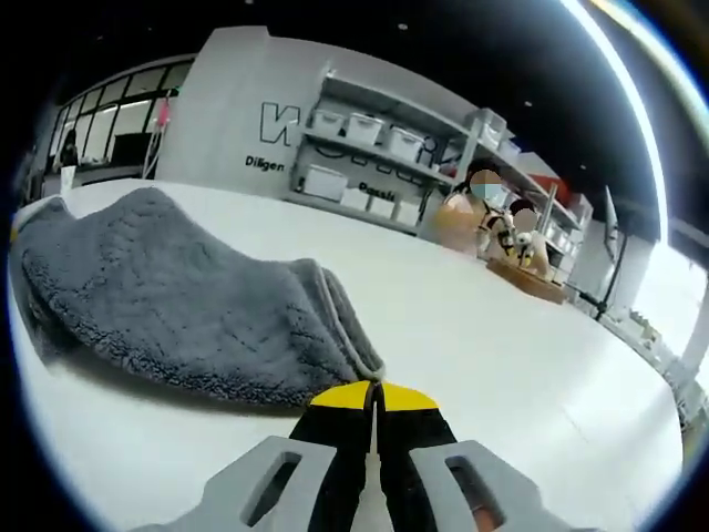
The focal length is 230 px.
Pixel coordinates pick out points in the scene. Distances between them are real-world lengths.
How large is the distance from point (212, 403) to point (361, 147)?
1973 millimetres

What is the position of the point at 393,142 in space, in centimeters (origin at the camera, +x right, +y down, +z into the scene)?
(22.0, -114.4, 176.5)

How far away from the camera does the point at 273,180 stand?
221.4 cm

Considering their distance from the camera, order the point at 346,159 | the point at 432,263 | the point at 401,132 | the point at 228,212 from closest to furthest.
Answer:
1. the point at 228,212
2. the point at 432,263
3. the point at 401,132
4. the point at 346,159

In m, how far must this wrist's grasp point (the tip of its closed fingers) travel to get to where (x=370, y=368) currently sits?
0.02

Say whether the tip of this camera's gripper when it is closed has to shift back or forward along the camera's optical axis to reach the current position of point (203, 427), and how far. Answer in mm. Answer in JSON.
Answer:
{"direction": "back", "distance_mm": 57}

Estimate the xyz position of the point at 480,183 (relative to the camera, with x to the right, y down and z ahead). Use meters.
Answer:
(0.625, -0.518, 1.129)

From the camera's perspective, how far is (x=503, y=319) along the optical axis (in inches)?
13.41

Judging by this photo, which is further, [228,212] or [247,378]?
[228,212]

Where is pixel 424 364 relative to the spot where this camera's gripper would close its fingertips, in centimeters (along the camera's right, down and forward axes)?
(3.5, 1.6, 5.0)

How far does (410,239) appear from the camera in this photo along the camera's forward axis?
2.771 feet

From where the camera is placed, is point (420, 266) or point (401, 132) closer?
point (420, 266)

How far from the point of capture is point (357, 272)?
335 mm

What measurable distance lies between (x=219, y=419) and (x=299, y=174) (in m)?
2.54

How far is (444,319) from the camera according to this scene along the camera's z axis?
0.27 m

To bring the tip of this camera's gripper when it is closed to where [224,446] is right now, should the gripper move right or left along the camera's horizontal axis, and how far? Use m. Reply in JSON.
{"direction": "left", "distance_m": 0.074}

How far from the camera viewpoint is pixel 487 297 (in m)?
0.45

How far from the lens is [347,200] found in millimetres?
2052

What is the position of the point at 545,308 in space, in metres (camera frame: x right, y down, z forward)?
(0.542, 0.099, 0.562)

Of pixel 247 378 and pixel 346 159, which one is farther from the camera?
pixel 346 159

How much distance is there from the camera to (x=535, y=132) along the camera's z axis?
2.22 m

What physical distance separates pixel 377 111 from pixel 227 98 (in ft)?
5.56

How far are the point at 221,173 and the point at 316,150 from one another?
1.09 m

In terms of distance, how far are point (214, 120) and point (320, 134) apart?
1.40 meters

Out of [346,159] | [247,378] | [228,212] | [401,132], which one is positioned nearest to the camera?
[247,378]

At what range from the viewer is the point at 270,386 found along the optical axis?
10.0cm

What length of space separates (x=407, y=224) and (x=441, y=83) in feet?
6.34
